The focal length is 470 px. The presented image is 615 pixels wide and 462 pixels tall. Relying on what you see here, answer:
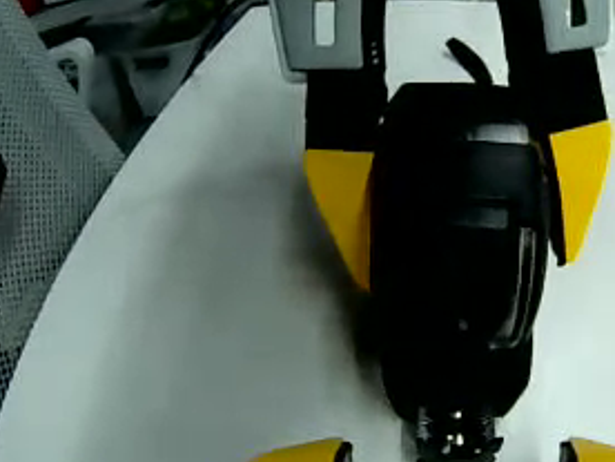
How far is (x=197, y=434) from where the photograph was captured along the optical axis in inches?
6.22

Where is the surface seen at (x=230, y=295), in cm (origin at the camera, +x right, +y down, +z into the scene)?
(-3.4, 2.7, 20.0)

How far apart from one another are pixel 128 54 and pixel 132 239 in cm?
139.3

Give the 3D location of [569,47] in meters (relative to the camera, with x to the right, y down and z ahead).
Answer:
(0.072, -0.053, 0.111)

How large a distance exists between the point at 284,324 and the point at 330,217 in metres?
0.063

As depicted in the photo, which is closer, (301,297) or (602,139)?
(602,139)

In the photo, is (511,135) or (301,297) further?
(301,297)

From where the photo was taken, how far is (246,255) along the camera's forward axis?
0.215 meters

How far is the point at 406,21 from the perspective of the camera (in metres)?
0.402

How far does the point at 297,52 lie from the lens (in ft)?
0.419

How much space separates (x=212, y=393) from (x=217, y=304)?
0.041 meters

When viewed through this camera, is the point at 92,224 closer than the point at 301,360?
No

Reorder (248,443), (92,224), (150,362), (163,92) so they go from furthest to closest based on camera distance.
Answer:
(163,92) → (92,224) → (150,362) → (248,443)

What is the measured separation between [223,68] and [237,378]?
0.268 m

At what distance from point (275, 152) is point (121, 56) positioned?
140.6 centimetres

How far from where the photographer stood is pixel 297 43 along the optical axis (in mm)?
127

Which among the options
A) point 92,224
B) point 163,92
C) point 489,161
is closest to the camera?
point 489,161

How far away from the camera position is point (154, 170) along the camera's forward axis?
275 mm

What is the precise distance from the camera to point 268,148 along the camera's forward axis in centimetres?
27.3

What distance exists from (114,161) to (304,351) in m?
0.208

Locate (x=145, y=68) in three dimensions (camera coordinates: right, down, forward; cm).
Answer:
(-54.3, -49.2, 139.2)

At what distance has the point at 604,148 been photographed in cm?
11.8

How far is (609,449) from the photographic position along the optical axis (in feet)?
0.262
